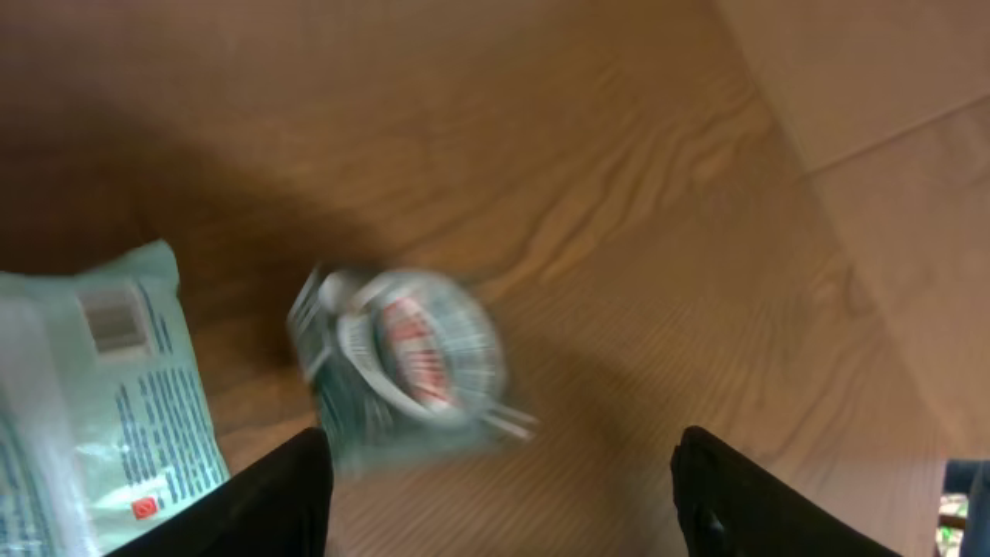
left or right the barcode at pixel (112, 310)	Left
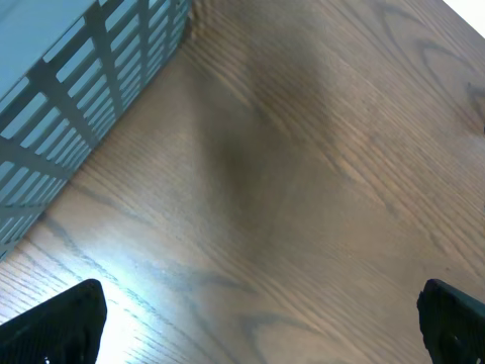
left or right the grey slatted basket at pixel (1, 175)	Left
